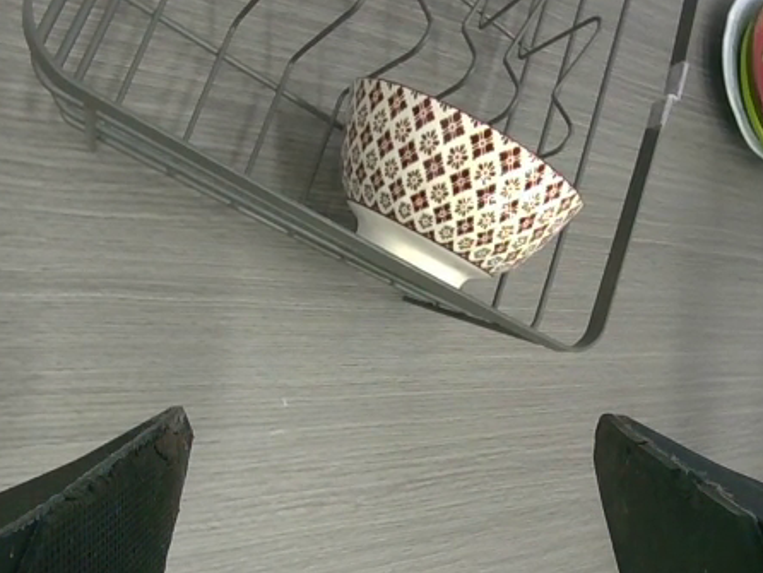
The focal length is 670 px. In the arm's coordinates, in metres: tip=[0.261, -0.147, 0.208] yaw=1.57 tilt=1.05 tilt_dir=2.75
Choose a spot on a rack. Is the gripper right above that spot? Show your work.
Rack: pixel (250, 28)
Going straight down, the gripper lands at: (174, 403)
Gap right in the picture ≈ 0.032 m
Gap up in the picture ≈ 0.185 m
Picture right, in the arm's axes = (cos(yaw), sin(yaw)) = (cos(1.57), sin(1.57)) = (0.001, 1.000)
Picture up, in the arm's axes = (-sin(yaw), cos(yaw)) = (-1.000, 0.001)
Move = gap right · picture right + gap up · picture up = 0.032 · (0.001, 1.000) + 0.185 · (-1.000, 0.001) = (-0.185, 0.032) m
Target = tip + move = (0.261, -0.147) + (-0.185, 0.032) = (0.076, -0.115) m
Length of the move = √((-0.185)² + 0.032²) = 0.188 m
Lined up (within 0.02 m)? 0.188 ≥ 0.02, so no
